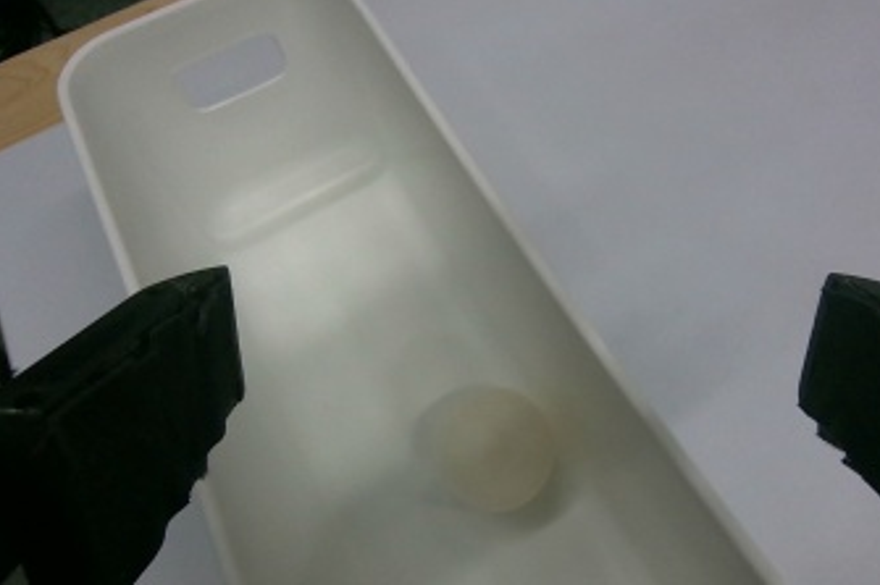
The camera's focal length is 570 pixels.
Would a 3 cm gap between the fingers be too small for the pale round ball?
yes
which direction does the bin at x=306, y=258 need to be dragged to reach the pale round ball, right or left?
right
Up or down: where is the bin at x=306, y=258 in the image relative to the pale round ball?
up
